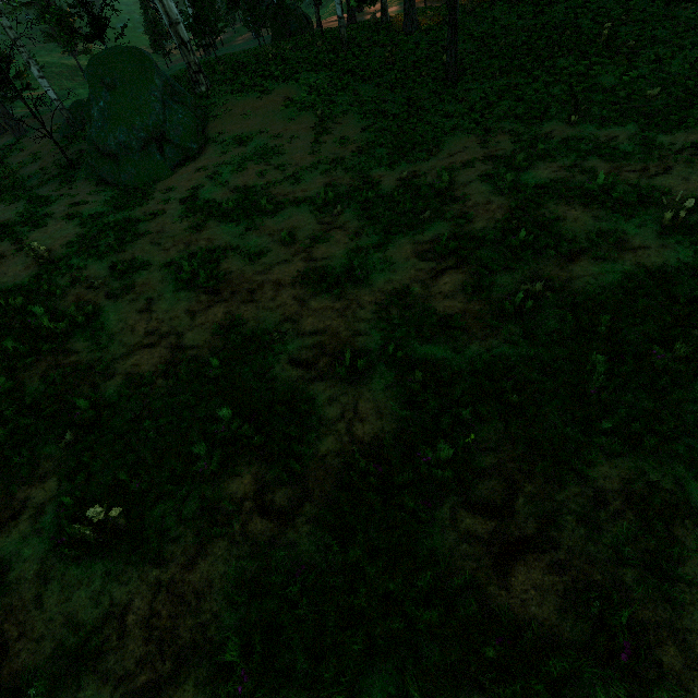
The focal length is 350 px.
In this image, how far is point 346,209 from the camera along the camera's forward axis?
1175 cm

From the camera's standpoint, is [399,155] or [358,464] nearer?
[358,464]

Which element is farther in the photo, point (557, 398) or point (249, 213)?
point (249, 213)

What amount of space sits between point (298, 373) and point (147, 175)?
643 inches

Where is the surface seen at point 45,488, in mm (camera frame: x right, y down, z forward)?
(-5405, 2475, 6211)

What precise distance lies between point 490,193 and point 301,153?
374 inches

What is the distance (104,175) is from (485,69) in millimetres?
19545

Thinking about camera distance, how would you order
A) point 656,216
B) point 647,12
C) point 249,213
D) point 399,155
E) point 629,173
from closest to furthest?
point 656,216, point 629,173, point 249,213, point 399,155, point 647,12

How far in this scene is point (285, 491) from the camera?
17.7 ft

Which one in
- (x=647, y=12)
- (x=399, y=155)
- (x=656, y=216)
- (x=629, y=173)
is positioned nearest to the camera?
(x=656, y=216)

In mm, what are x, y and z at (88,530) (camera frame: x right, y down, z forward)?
(-3709, 2589, 4977)

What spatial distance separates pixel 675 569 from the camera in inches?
154

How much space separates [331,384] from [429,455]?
2387mm

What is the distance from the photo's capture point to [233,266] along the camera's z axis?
34.7 feet

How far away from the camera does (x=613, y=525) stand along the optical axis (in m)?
4.32

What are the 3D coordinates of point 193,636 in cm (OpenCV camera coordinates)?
(-191, 353, 429)

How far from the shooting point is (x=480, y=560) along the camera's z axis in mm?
4316

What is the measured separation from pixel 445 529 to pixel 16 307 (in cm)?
1246

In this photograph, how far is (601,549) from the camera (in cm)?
417

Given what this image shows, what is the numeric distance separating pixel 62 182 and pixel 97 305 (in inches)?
607

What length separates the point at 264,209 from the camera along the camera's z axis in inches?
501

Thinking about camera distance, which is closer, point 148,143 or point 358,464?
point 358,464

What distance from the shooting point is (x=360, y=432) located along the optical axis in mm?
5883
